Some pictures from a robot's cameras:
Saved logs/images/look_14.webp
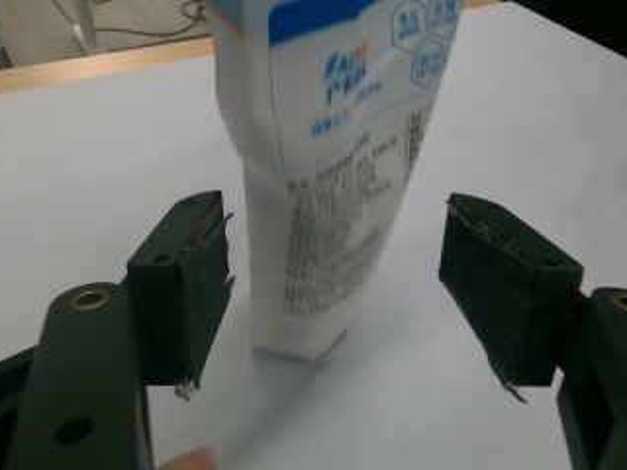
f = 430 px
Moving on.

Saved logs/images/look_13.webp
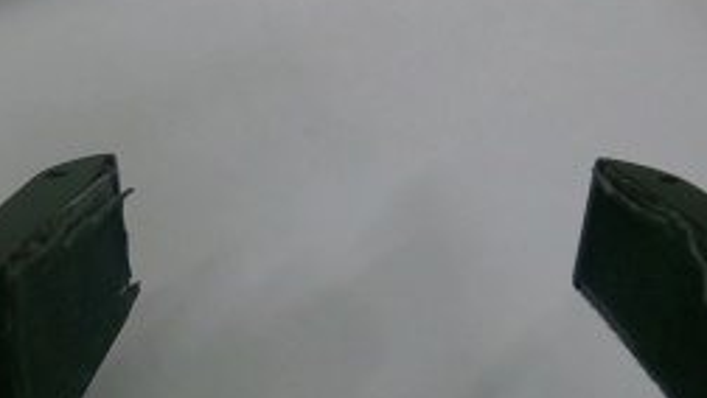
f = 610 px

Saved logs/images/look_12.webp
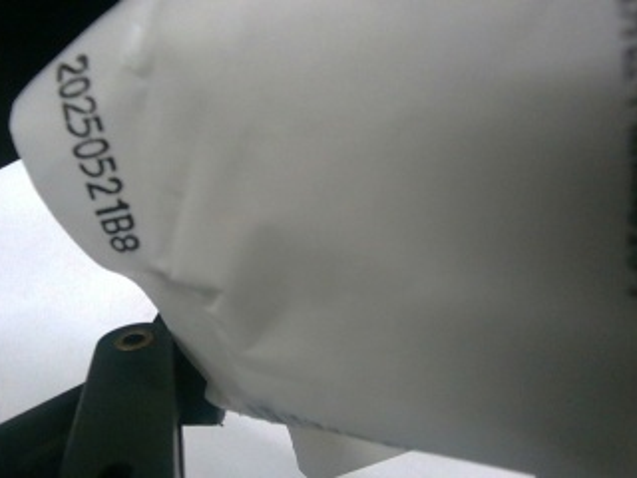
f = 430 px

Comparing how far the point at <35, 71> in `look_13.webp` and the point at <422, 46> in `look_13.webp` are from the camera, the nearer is the point at <35, 71> in `look_13.webp`.
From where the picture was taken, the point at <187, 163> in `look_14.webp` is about 264 mm away.
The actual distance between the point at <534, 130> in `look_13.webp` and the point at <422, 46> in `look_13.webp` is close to 40 mm.
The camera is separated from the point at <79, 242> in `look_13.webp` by 79 mm.
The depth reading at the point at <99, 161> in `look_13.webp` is 90 mm.
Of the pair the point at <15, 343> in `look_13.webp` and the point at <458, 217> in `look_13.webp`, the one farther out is the point at <458, 217> in `look_13.webp`.
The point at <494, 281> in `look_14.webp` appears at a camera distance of 89 mm.
